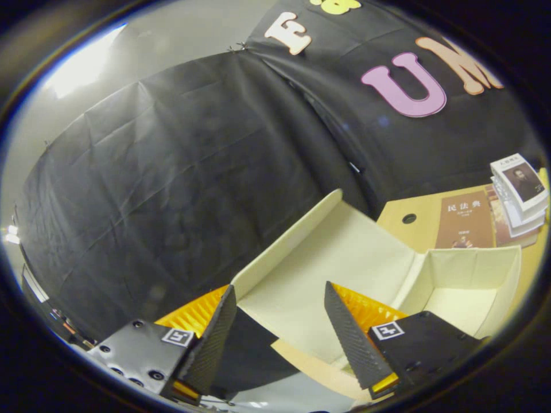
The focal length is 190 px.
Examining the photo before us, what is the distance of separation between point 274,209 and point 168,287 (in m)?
0.512

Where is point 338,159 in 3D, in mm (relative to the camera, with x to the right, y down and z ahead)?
(287, -249, 808)

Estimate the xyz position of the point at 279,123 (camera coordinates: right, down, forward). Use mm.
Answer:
(14, -409, 738)

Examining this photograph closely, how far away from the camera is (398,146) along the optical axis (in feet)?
2.172

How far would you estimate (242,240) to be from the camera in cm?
64.0

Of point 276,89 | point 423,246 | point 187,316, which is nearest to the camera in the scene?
point 187,316

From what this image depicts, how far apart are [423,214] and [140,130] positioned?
112.0 centimetres

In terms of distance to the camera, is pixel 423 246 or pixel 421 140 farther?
pixel 421 140

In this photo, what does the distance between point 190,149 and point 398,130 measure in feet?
2.765

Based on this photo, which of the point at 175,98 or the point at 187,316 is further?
the point at 175,98

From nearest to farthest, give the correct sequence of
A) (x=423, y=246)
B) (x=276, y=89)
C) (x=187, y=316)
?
1. (x=187, y=316)
2. (x=423, y=246)
3. (x=276, y=89)

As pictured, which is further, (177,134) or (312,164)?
(312,164)

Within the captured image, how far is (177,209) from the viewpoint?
1.900 feet

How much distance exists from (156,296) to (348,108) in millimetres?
1187

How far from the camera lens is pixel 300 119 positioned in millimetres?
774

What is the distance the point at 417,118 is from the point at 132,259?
124.0 centimetres

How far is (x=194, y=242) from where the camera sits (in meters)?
0.584

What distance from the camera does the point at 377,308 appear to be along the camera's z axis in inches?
3.32

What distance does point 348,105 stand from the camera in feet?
2.305

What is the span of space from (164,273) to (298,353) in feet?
1.686

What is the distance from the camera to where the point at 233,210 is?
64.3cm

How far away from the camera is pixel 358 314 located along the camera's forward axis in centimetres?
8.3

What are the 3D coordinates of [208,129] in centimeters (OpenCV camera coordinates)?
(-26.2, -34.8, 64.8)
